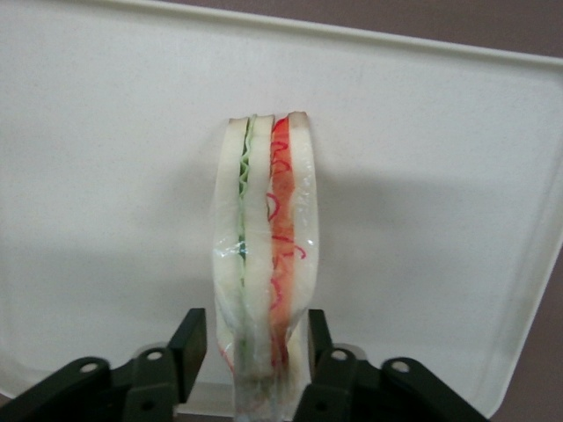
the tray seen at [439, 132] forward separation from fingertips along the approach axis: 5.7 centimeters
hand lateral shift for the tray seen at [439, 132]: right 10.6 centimeters
Image-frame vertical shift to point the jaws at the tray seen at [439, 132]: up
